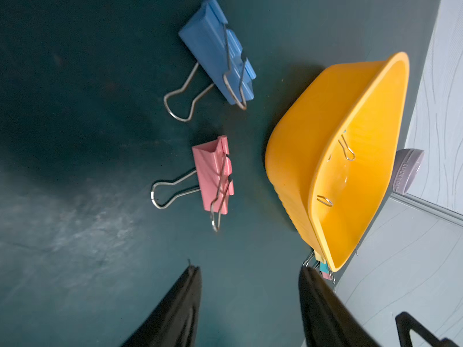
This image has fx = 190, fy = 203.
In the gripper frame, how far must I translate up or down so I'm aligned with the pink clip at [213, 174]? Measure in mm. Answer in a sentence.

The gripper's vertical error to the pink clip at [213, 174], expressed in its own frame, is 23 millimeters up.

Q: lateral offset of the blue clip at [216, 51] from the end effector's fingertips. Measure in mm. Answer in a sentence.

The left/right displacement of the blue clip at [216, 51] relative to the tool tip is 19 millimeters to the left.

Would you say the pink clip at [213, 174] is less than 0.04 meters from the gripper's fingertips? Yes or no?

no

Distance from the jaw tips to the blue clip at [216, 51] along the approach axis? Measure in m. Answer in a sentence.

Projected onto the approach axis, the distance from the fingertips to the blue clip at [216, 51] comes to 0.063 meters.

